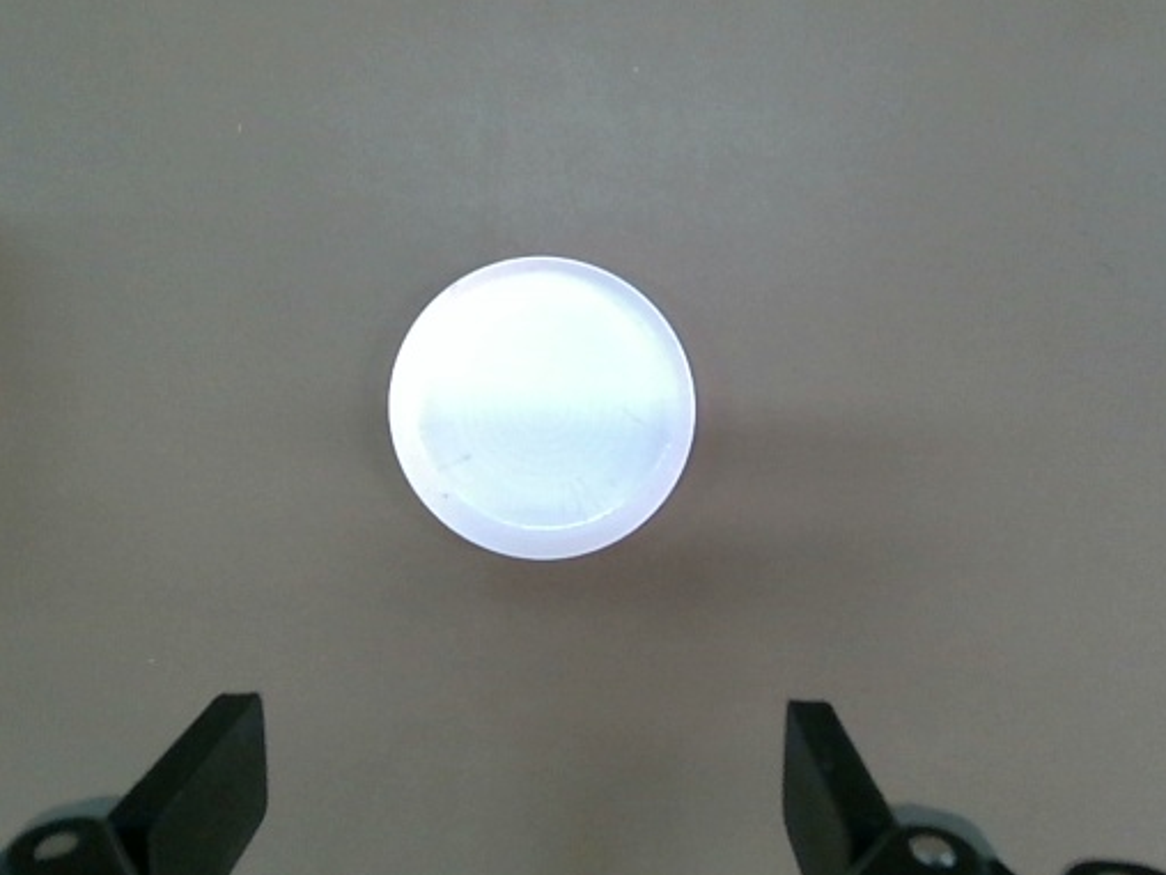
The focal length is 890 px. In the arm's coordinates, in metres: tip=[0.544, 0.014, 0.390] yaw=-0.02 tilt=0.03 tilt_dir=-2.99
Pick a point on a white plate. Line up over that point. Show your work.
White plate: at (542, 412)
Where the gripper would land: (587, 420)
Error right in the image ≈ -0.026 m
Error up in the image ≈ 0.005 m
Image right, in the arm's axes = (cos(yaw), sin(yaw)) = (cos(-0.02), sin(-0.02)) = (1.000, -0.020)
Image up, in the arm's axes = (-sin(yaw), cos(yaw)) = (0.020, 1.000)
Move = error right × image right + error up × image up = -0.026 × (1.000, -0.020) + 0.005 × (0.020, 1.000) = (-0.026, 0.006) m
New position = tip + move = (0.544, 0.014) + (-0.026, 0.006) = (0.518, 0.020) m
Length of the move = √((-0.026)² + 0.006²) = 0.027 m
Lined up before moving (within 0.02 m)? 0.027 ≥ 0.02, so no
